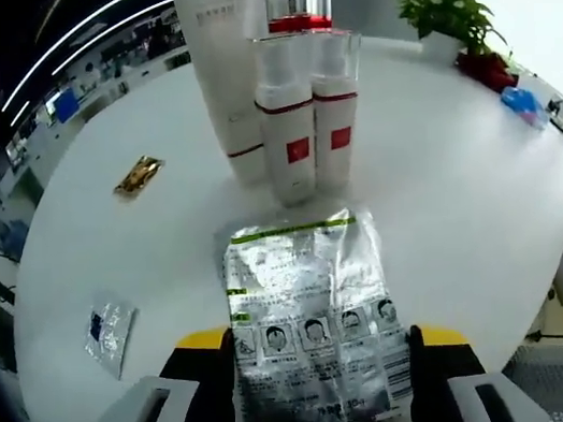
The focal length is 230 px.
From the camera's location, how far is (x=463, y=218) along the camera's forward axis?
14.4 cm

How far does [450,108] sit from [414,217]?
0.285 meters

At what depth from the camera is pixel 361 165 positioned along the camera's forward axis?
0.642 feet

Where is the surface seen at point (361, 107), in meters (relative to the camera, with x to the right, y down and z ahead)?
(0.103, -0.143, 0.274)

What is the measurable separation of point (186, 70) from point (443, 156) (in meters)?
0.823

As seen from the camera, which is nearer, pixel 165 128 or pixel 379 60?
pixel 165 128

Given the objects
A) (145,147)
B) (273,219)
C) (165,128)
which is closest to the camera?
(273,219)

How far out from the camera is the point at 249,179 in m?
0.195

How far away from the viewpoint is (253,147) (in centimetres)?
17.3

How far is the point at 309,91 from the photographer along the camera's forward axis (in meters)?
0.110

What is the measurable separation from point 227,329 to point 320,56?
15.0cm

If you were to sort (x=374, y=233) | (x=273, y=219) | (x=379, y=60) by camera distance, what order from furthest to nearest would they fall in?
1. (x=379, y=60)
2. (x=273, y=219)
3. (x=374, y=233)

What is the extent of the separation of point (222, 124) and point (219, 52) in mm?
54

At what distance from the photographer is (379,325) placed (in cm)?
10.7

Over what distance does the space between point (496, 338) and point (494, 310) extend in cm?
2.1

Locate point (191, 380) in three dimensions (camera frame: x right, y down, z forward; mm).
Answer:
(-36, 60, 61)

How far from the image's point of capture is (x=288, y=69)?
9.8 centimetres

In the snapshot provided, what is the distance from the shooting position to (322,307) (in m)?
0.119

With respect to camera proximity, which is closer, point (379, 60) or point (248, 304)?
point (248, 304)

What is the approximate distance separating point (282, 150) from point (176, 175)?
14.9 centimetres

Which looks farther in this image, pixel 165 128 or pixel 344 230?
pixel 165 128

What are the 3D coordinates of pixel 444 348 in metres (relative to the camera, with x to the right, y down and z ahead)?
(0.062, 0.053, 0.059)

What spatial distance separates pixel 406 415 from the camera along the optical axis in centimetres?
7.0
